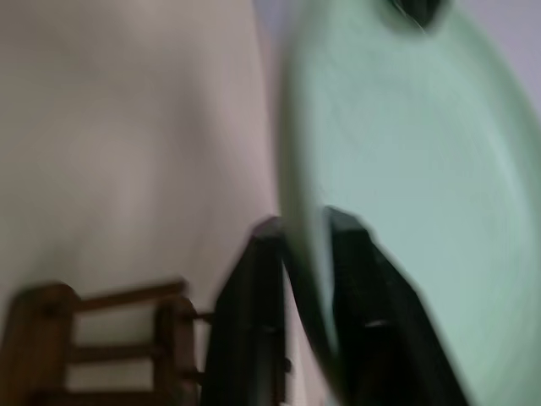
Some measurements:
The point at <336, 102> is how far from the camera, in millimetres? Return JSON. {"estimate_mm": 120}
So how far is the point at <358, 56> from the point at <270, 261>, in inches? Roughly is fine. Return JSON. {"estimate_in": 4}
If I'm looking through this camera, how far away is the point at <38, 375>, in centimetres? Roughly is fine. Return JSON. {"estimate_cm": 14}
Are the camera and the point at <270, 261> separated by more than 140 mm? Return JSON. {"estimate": false}
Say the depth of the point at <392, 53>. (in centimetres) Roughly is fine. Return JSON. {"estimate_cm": 14}
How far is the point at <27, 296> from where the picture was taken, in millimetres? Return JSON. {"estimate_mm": 157}
